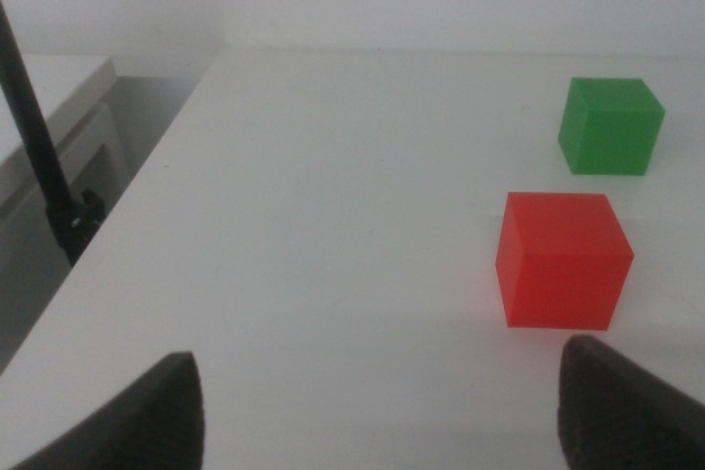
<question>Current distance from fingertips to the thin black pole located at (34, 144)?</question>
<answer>~41 cm.</answer>
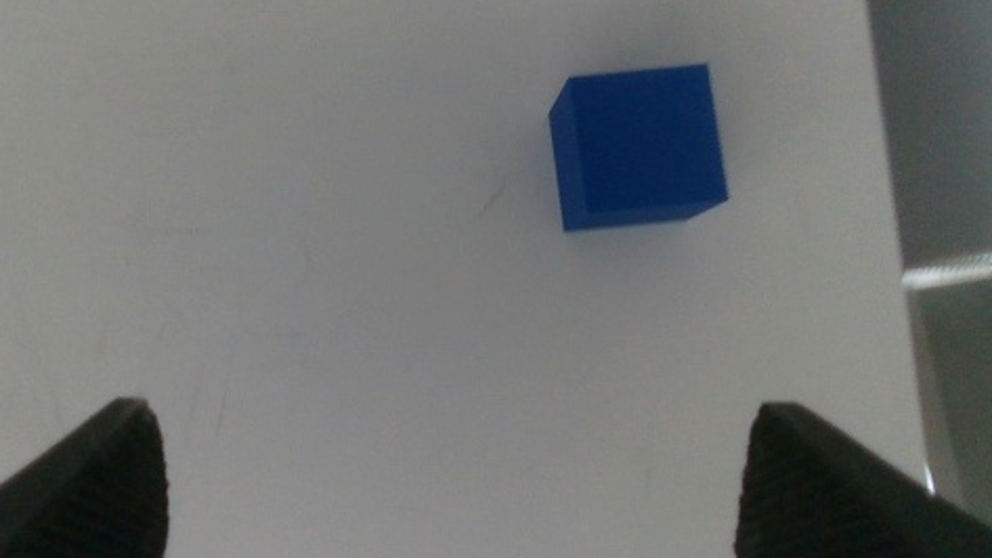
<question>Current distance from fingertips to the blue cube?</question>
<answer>~22 cm.</answer>
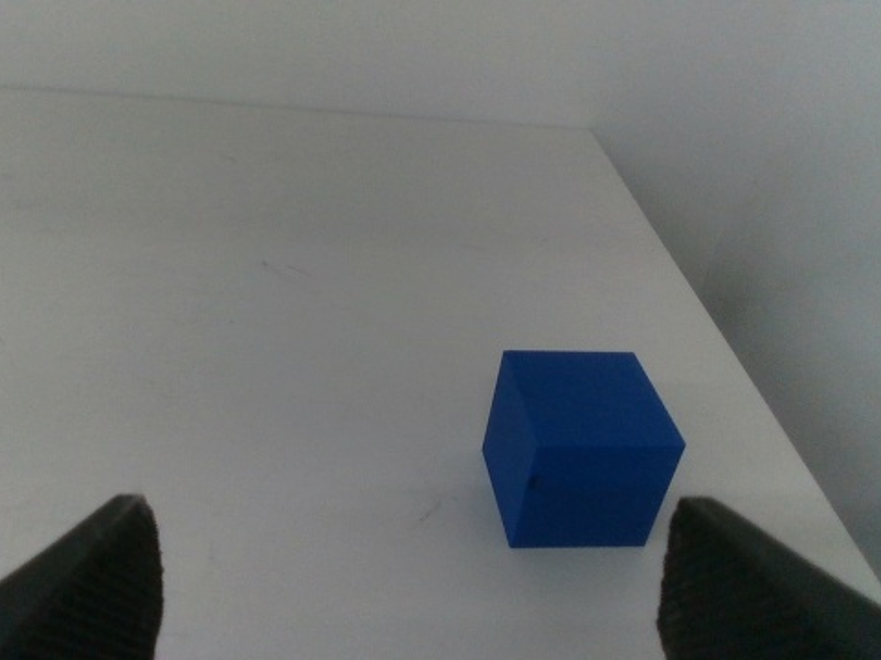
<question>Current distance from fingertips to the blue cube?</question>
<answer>~16 cm.</answer>
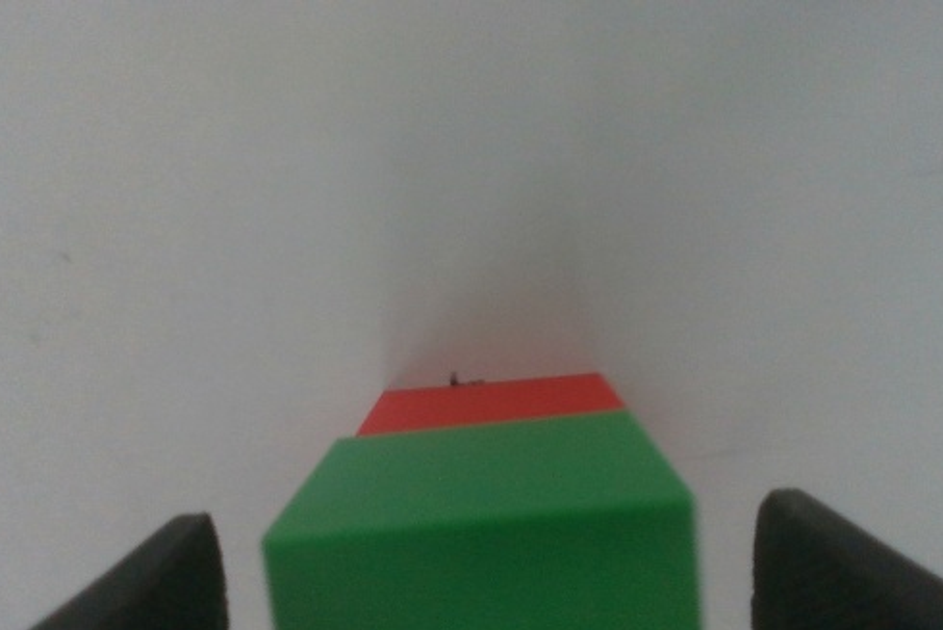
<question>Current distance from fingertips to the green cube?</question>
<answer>~2 cm.</answer>
